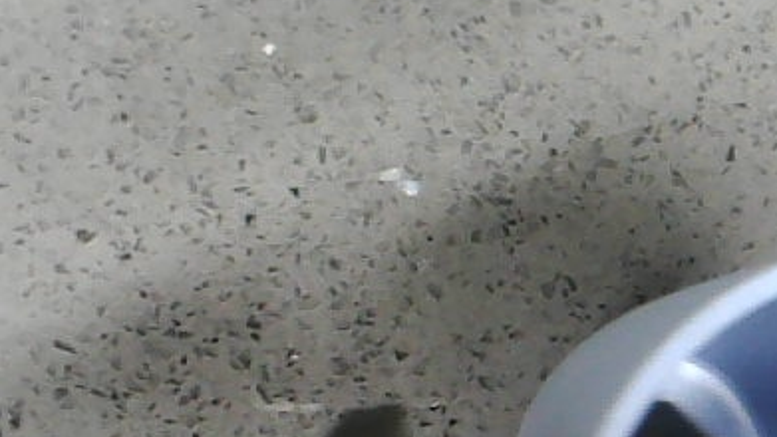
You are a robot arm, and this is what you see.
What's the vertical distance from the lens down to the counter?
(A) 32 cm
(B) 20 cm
B
